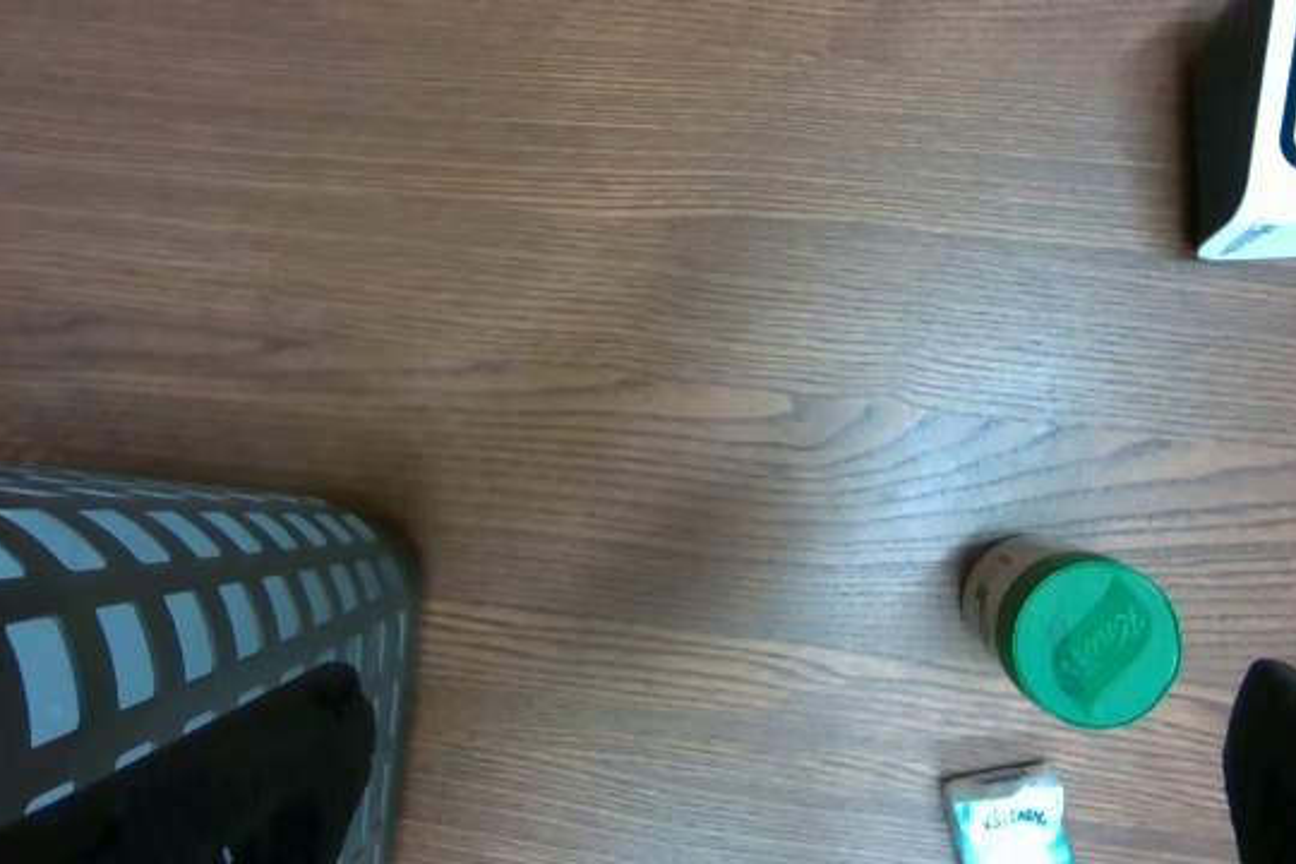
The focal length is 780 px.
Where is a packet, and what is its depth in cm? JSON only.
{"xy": [1002, 800], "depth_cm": 35.3}
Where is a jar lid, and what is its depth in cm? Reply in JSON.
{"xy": [1088, 637], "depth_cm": 29.7}
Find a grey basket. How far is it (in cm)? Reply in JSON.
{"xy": [176, 591], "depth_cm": 20.1}
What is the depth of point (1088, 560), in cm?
30.3
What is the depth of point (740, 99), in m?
0.391
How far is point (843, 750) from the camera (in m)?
0.384
